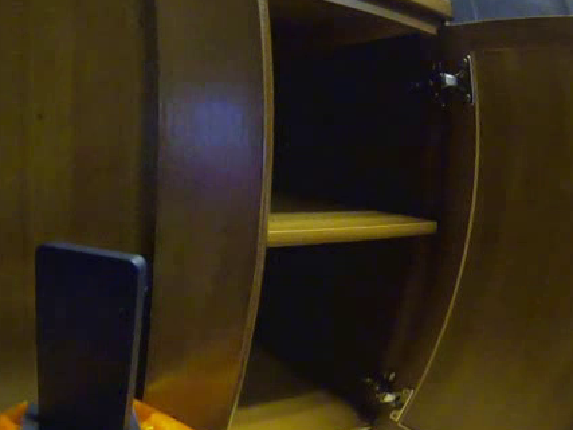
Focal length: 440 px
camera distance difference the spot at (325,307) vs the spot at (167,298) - 48.9 centimetres.
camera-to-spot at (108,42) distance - 12.7 centimetres.
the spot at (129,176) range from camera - 13.6 centimetres.
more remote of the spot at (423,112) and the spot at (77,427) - The spot at (423,112).
